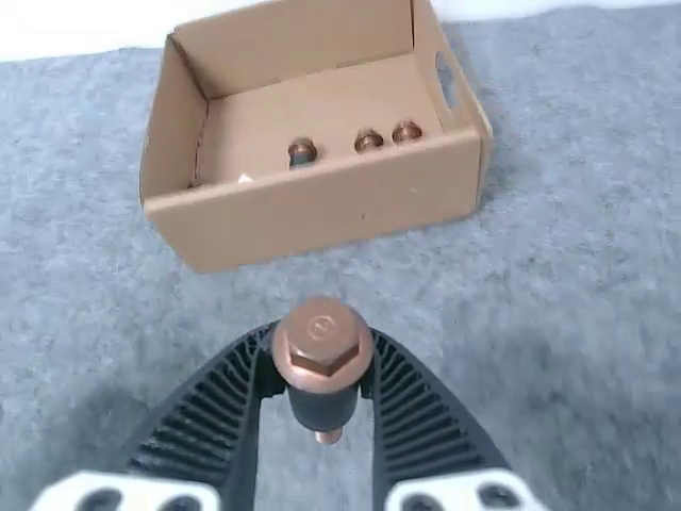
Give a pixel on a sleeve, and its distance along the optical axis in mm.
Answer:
(317, 399), 116 mm

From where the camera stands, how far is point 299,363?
109mm

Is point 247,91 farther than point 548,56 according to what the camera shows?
Yes

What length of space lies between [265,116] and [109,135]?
140 mm

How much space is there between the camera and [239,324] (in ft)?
0.939

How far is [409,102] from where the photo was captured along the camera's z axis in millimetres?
371

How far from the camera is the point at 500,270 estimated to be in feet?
0.912

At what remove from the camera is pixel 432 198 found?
0.923ft

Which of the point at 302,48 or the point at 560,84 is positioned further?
the point at 302,48

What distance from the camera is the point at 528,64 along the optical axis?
1.232 ft

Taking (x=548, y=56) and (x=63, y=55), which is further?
(x=63, y=55)

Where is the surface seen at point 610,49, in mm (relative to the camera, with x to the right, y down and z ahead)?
(200, -158, 369)

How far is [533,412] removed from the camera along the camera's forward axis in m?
0.233

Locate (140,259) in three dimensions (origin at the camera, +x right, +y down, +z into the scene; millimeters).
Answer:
(-143, 2, 329)

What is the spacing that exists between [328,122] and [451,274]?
165 mm

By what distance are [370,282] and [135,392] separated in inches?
5.83

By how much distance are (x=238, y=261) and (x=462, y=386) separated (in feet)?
0.515

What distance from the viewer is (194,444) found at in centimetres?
8.5
